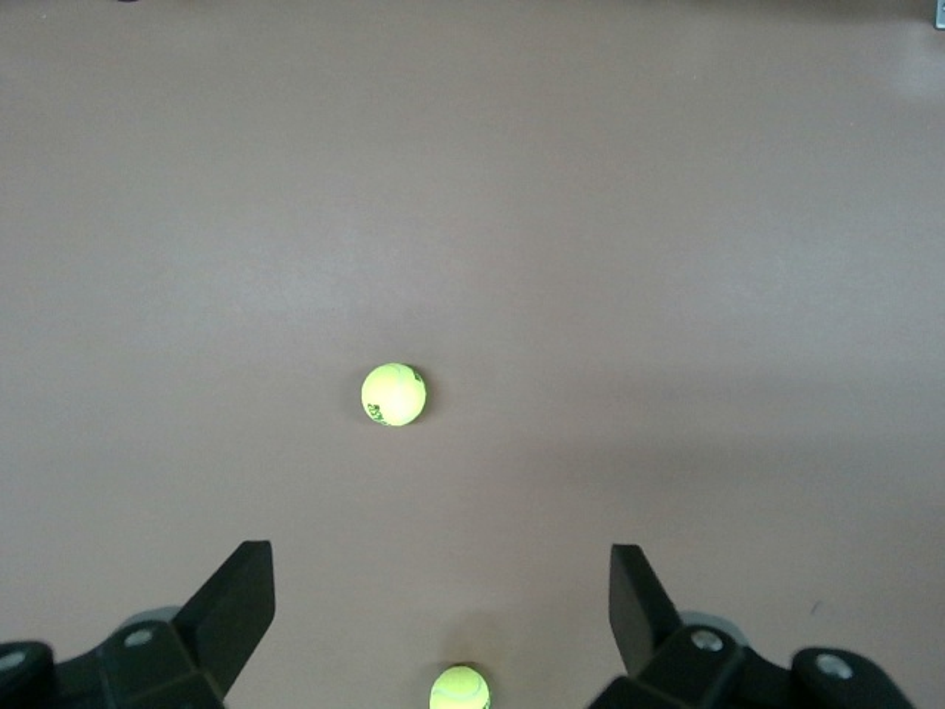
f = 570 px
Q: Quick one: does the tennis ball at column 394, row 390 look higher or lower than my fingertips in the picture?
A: higher
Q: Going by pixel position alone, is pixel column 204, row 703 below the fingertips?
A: yes
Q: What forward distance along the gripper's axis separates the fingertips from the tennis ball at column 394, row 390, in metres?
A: 0.429
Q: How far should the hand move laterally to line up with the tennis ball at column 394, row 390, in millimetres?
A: left by 75
